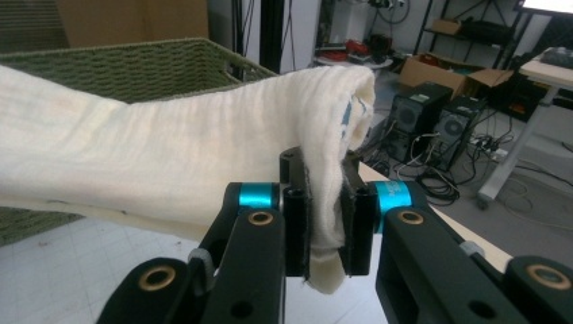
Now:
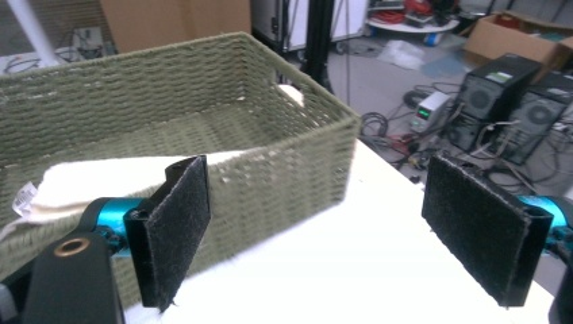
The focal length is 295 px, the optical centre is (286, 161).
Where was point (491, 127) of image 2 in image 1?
[418, 139]
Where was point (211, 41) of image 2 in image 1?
[177, 42]
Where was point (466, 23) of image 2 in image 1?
[398, 62]
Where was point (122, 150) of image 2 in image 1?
hidden
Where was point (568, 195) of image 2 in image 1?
[481, 190]
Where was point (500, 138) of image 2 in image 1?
[428, 149]
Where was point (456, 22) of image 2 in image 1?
[390, 61]
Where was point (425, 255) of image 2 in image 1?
hidden
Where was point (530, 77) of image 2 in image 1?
[445, 99]
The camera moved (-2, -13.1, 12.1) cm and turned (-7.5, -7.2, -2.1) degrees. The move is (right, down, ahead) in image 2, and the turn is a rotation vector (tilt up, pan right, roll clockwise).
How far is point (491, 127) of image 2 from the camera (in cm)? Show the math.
In image 1: (418, 139)
Lens distortion: small
Corrected for the turn = (418, 139) rotated by (7.5, 7.2, 2.1) degrees = (470, 103)
Shift in y = 103 - 127 = -24 px
Pixels from centre = 103 - 161 = -58 px
Depth = (focal length × move down - pixels from centre × move ahead) / shift = (295 × (-13.1) - (-58) × 12.1) / (-24) = (-3864.5 - (-701.8)) / (-24) = -3162.7 / (-24) = 131.8 cm
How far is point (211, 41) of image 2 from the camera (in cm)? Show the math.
In image 1: (177, 42)
Lens distortion: small
Corrected for the turn = (177, 42) rotated by (7.5, 7.2, 2.1) degrees = (217, -4)
Shift in y = -4 - 41 = -45 px
Pixels from centre = -4 - 161 = -165 px
Depth = (focal length × move down - pixels from centre × move ahead) / shift = (295 × (-13.1) - (-165) × 12.1) / (-45) = (-3864.5 - (-1996.5)) / (-45) = -1868 / (-45) = 41.5 cm
